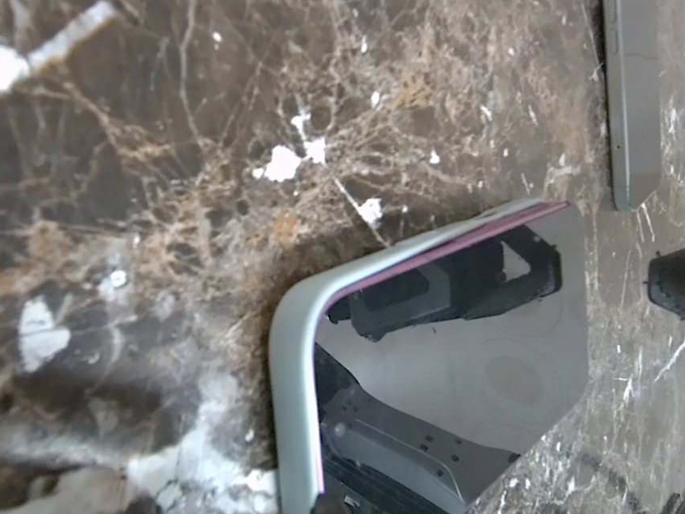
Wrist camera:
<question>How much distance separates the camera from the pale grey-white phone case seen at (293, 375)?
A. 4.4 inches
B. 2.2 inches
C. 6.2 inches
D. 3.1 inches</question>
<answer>A</answer>
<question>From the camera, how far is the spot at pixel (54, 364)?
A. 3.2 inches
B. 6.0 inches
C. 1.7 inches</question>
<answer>A</answer>
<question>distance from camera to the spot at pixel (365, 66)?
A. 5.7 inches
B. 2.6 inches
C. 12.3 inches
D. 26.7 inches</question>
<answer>A</answer>
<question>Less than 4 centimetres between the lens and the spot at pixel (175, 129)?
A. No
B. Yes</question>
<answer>A</answer>
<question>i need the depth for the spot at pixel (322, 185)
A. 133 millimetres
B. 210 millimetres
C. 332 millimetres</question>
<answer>A</answer>
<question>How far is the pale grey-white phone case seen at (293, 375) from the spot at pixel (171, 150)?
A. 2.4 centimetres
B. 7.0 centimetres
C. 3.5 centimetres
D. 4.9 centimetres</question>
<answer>D</answer>
